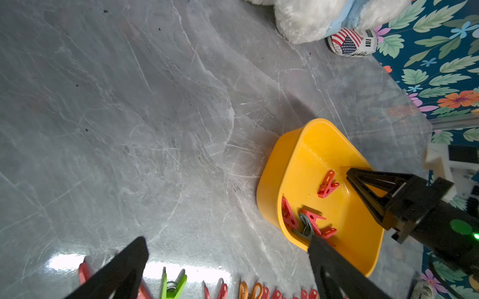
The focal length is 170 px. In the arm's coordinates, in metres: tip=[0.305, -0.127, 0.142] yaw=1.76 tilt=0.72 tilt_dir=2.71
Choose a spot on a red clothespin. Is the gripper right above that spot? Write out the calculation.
Red clothespin: at (328, 187)
Going straight down, the gripper lands at: (184, 203)
Gap right in the picture ≈ 0.252 m
Gap up in the picture ≈ 0.007 m
Picture right, in the arm's axes = (cos(yaw), sin(yaw)) = (cos(1.76), sin(1.76)) = (-0.188, 0.982)
Picture up, in the arm's axes = (-sin(yaw), cos(yaw)) = (-0.982, -0.188)
Move = gap right · picture right + gap up · picture up = 0.252 · (-0.188, 0.982) + 0.007 · (-0.982, -0.188) = (-0.054, 0.246) m
Goal = tip + move = (0.305, -0.127) + (-0.054, 0.246) = (0.251, 0.119) m
Length of the move = √((-0.054)² + 0.246²) = 0.252 m
Lined up (within 0.02 m)? 0.252 ≥ 0.02, so no
